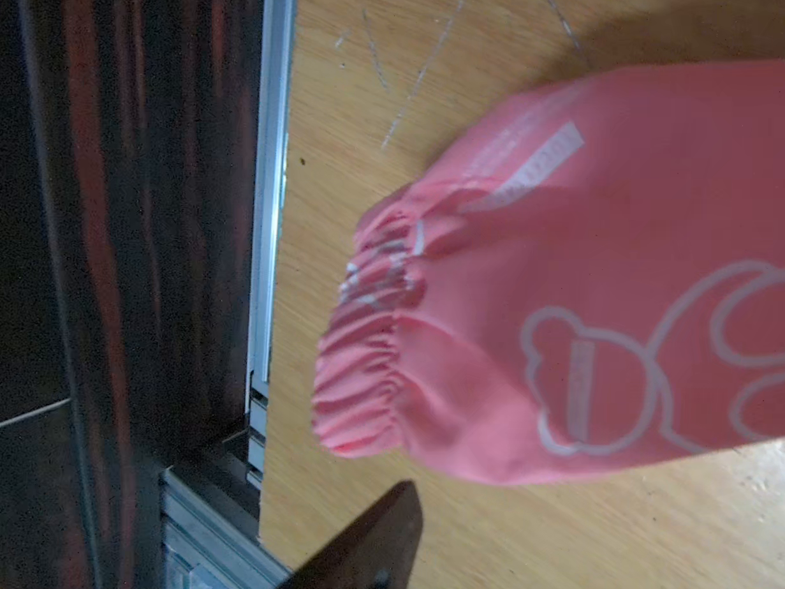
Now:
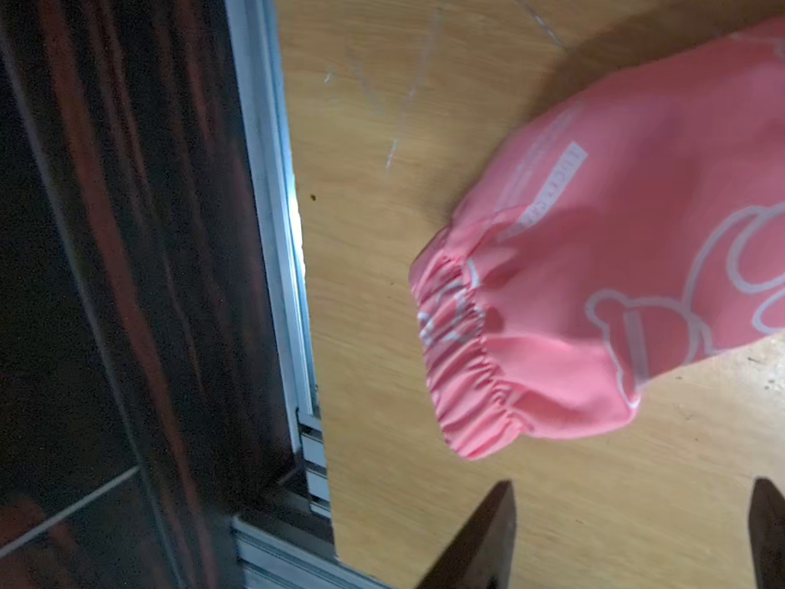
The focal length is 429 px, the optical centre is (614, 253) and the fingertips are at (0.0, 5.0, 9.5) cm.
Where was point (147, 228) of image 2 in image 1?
[133, 156]
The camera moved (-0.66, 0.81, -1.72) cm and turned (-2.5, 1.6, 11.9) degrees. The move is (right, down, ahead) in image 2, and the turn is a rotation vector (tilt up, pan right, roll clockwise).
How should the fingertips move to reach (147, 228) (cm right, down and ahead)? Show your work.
In image 1: (133, 156)
Lens distortion: small
With the camera's turn undone = (133, 156) rotated by (2.5, -1.6, -11.9) degrees = (90, 240)
Shift in x = 90 - 147 = -57 px
Pixels from centre = 90 - 614 = -524 px
Depth = (focal length × move right - pixels from centre × move ahead) / shift = (429 × (-0.66) - (-524) × (-1.72)) / (-57) = (-283.14 - 901.28) / (-57) = -1184.42 / (-57) = 20.8 cm
Right of the camera = (x - centre x) × depth / focal length = (147 - 614) × 20.8 / 429 = -22.6 cm
Down from the camera = (y - centre y) × depth / focal length = (228 - 253) × 20.8 / 429 = -1.2 cm
Offset = (right, down, depth) - fingertips = (-22.6, -1.2, 20.8) - (0.0, 5.0, 9.5) = (-22.6, -6.2, 11.3) cm
Between the fingers? no
